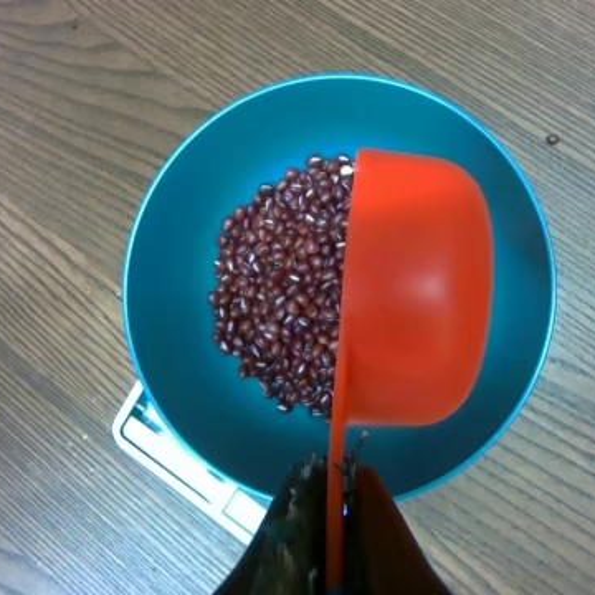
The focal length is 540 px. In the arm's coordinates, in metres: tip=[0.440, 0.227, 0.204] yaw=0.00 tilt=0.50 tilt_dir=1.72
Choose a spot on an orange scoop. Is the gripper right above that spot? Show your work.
Orange scoop: pixel (415, 295)
Spot straight below the gripper: (380, 382)
Gap right in the picture: about 0.013 m
Gap up in the picture: about 0.035 m
Picture right, in the arm's axes = (cos(yaw), sin(yaw)) = (cos(0.00), sin(0.00)) = (1.000, 0.000)
Picture up, in the arm's axes = (-sin(yaw), cos(yaw)) = (0.000, 1.000)
Move = gap right * picture right + gap up * picture up = 0.013 * (1.000, 0.000) + 0.035 * (0.000, 1.000) = (0.013, 0.035) m
New position = tip + move = (0.440, 0.227) + (0.013, 0.035) = (0.453, 0.262) m
Length of the move = sqrt(0.013^2 + 0.035^2) = 0.037 m
Lined up (within 0.02 m)? 0.037 >= 0.02, so no
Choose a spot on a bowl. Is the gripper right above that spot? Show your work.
Bowl: pixel (324, 114)
Spot straight below the gripper: (380, 382)
Gap right in the picture: about -0.021 m
Gap up in the picture: about 0.121 m
Picture right, in the arm's axes = (cos(yaw), sin(yaw)) = (cos(0.00), sin(0.00)) = (1.000, 0.000)
Picture up, in the arm's axes = (-sin(yaw), cos(yaw)) = (0.000, 1.000)
Move = gap right * picture right + gap up * picture up = -0.021 * (1.000, 0.000) + 0.121 * (0.000, 1.000) = (-0.021, 0.121) m
New position = tip + move = (0.440, 0.227) + (-0.021, 0.121) = (0.419, 0.348) m
Length of the move = sqrt((-0.021)^2 + 0.121^2) = 0.123 m
Lined up (within 0.02 m)? 0.123 >= 0.02, so no
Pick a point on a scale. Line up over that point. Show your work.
Scale: pixel (144, 438)
Spot straight below the gripper: (380, 382)
Gap right in the picture: about -0.130 m
Gap up in the picture: about -0.032 m
Picture right, in the arm's axes = (cos(yaw), sin(yaw)) = (cos(0.00), sin(0.00)) = (1.000, 0.000)
Picture up, in the arm's axes = (-sin(yaw), cos(yaw)) = (0.000, 1.000)
Move = gap right * picture right + gap up * picture up = -0.130 * (1.000, 0.000) + (-0.032) * (0.000, 1.000) = (-0.130, -0.032) m
New position = tip + move = (0.440, 0.227) + (-0.130, -0.032) = (0.310, 0.195) m
Length of the move = sqrt((-0.130)^2 + (-0.032)^2) = 0.134 m
Lined up before the move (within 0.02 m)? 0.134 >= 0.02, so no
